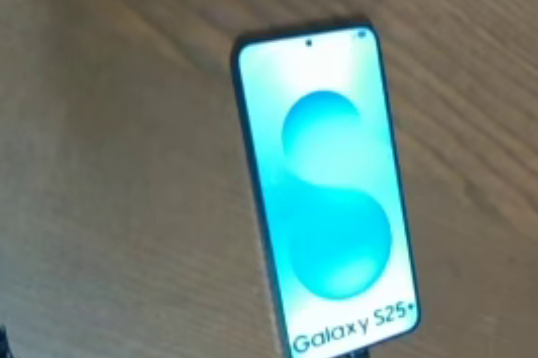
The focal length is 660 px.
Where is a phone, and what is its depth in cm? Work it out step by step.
Position in the image: (306, 67)
Edges: (301, 28), (354, 349)
Size in pixels = sqrt((354 - 301)**2 + (349 - 28)**2) = 325 px
Real size ~ 15.7 cm
Distance = focal length * real size / size in pixels = 660 * 15.7 / 325 = 31.9 cm
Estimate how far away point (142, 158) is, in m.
0.285
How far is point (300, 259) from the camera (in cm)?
30.9
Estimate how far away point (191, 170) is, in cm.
29.4
